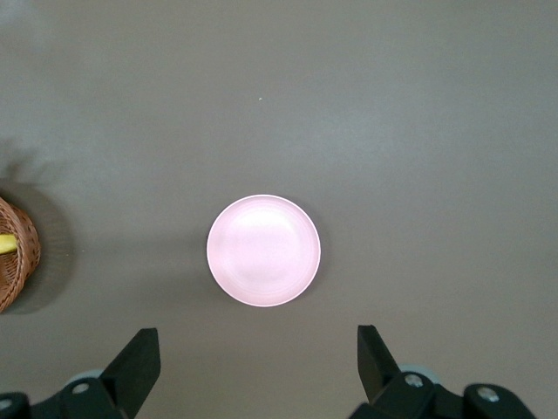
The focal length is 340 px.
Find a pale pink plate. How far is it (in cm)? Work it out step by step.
Pixel: (262, 250)
Endpoints: (207, 250), (320, 250)
Span in the image = 320 - 207 = 113 px
True span ≈ 19.5 cm
Distance = focal length * true span / span in the image = 340 * 19.5 / 113 = 58.7 cm
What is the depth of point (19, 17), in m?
0.58
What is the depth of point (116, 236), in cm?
60.9
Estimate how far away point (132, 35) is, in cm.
57.7
